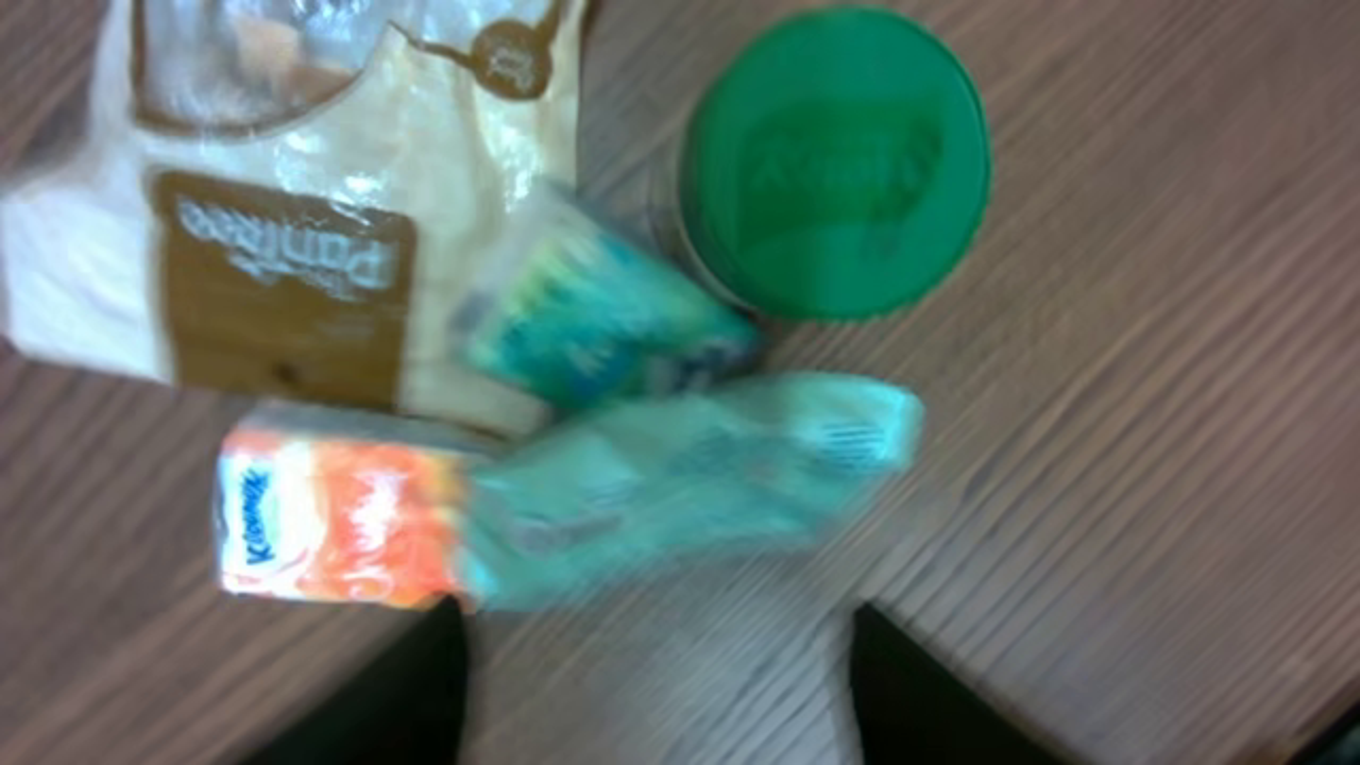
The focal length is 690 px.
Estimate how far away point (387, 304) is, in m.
0.200
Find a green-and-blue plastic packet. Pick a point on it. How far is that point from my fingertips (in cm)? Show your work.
Where the fingertips would meet: pixel (672, 632), depth: about 9.5 cm
Green-and-blue plastic packet: pixel (587, 326), depth: about 21.0 cm
Forward = object depth - fingertip depth = 21.0 - 9.5 = 11.5 cm
Right of the fingertips: about -2.6 cm
Down from the fingertips: about -5.1 cm
Total distance = sqrt(forward^2 + right^2 + down^2) = sqrt(11.5^2 + (-2.6)^2 + (-5.1)^2) = 12.8 cm
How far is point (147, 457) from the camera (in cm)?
21.4
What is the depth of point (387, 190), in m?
0.191
